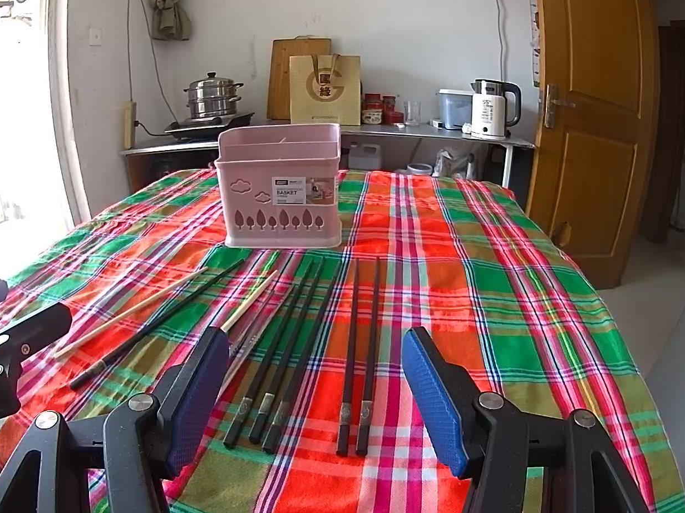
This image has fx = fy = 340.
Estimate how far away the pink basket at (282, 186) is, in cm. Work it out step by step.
Physical size ≈ 13.7 cm
Edge pixels: (220, 186), (337, 185)
Apparent size = √((337 − 220)² + (186 − 185)²) = 117 px
Distance from the camera = focal length × physical size ÷ apparent size = 340 × 13.7 ÷ 117 = 39.8 cm
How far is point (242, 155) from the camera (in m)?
0.41
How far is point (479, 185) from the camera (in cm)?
64.2
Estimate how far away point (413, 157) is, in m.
1.65
